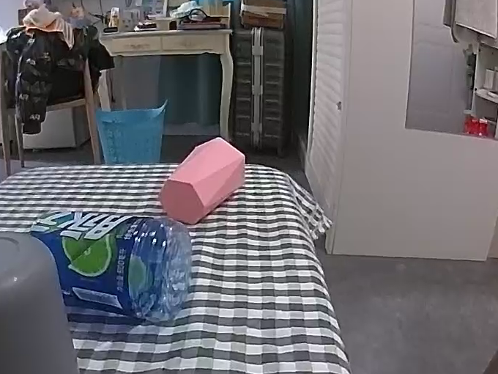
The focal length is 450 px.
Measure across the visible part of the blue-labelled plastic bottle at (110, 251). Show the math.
Physical span ≈ 7.0 cm
Edges: (105, 313), (114, 212)
Apparent span = √((114 - 105)² + (313 - 212)²) = 101 px
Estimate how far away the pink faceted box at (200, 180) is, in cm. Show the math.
Physical span ≈ 6.0 cm
Edges: (181, 161), (223, 202)
Apparent span = √((223 - 181)² + (202 - 161)²) = 59 px
Distance from the camera = focal length × physical span / apparent span = 450 × 6.0 / 59 = 45.8 cm
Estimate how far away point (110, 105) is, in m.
2.58
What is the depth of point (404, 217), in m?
1.34
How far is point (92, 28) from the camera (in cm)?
181.5
